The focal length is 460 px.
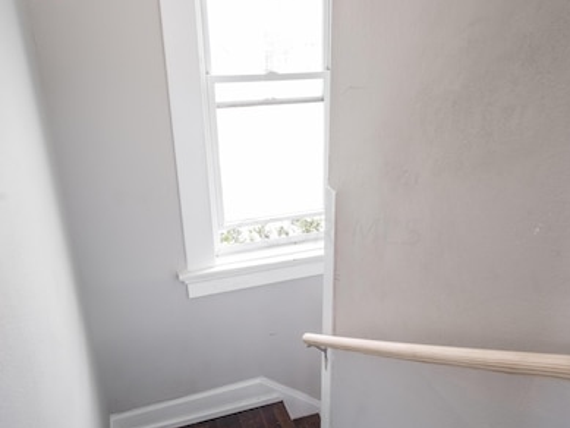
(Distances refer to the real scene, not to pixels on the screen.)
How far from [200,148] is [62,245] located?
700mm

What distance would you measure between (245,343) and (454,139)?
1.96 meters

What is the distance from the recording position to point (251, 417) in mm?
2635

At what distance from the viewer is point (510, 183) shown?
0.78 meters

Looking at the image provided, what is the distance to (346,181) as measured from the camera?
135cm

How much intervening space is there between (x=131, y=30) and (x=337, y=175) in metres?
1.08

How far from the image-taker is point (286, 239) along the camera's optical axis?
2.53m

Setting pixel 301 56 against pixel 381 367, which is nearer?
pixel 381 367

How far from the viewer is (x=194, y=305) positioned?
93.2 inches

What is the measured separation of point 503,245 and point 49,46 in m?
1.74

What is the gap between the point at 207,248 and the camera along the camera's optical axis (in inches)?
90.3

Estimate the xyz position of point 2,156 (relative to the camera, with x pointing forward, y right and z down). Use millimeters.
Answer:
(1095, -622, -126)

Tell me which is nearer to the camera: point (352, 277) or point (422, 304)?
point (422, 304)

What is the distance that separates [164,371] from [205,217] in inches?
34.3

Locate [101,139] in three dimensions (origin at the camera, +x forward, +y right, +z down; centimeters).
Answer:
(198, -74, -30)

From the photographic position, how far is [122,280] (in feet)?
7.25

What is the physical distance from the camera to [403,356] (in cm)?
100

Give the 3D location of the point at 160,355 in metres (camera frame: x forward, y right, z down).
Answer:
(2.41, -0.63, 0.73)

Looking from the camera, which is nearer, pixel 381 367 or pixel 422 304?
pixel 422 304

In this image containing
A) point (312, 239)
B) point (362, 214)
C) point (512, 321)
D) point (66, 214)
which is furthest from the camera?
point (312, 239)

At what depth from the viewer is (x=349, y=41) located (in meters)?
1.23

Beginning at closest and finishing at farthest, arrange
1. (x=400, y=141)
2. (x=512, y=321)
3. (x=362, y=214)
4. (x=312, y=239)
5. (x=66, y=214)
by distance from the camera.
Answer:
(x=512, y=321) → (x=400, y=141) → (x=362, y=214) → (x=66, y=214) → (x=312, y=239)

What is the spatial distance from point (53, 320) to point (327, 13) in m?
1.75
